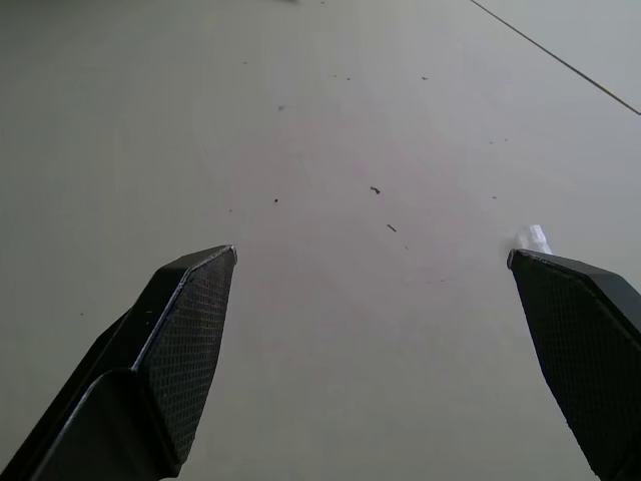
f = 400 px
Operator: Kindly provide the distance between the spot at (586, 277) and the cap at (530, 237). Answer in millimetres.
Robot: Around 119 millimetres.
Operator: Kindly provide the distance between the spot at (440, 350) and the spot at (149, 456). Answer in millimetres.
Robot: Around 106 millimetres.
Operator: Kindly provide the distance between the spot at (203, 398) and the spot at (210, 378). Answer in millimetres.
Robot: Around 5 millimetres.
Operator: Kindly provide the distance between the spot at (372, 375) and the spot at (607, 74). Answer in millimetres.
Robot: Around 270 millimetres.
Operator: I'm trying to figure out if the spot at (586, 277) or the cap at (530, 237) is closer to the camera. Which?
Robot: The spot at (586, 277).
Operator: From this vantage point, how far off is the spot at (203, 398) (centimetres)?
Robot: Around 7.9 centimetres.
